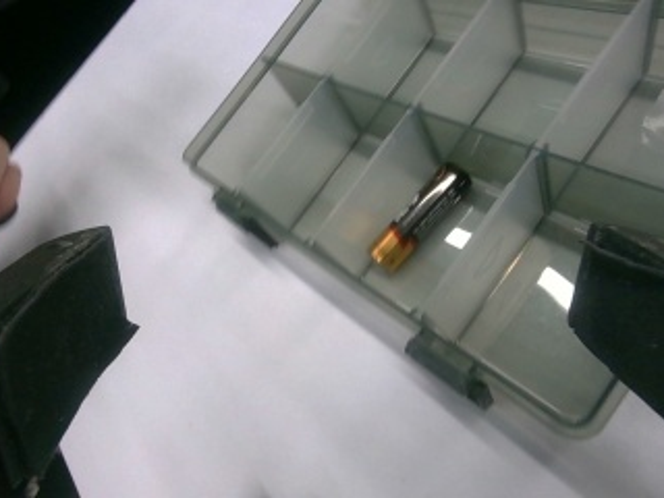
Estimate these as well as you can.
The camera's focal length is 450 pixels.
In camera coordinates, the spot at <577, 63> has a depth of 19 centimetres.
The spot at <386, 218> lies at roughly 19 centimetres from the camera.
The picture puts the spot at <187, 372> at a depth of 22 centimetres.
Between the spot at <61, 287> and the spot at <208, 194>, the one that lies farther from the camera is the spot at <208, 194>.
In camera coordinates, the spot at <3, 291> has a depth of 6 centimetres.
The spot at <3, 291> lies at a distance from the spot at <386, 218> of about 14 centimetres.
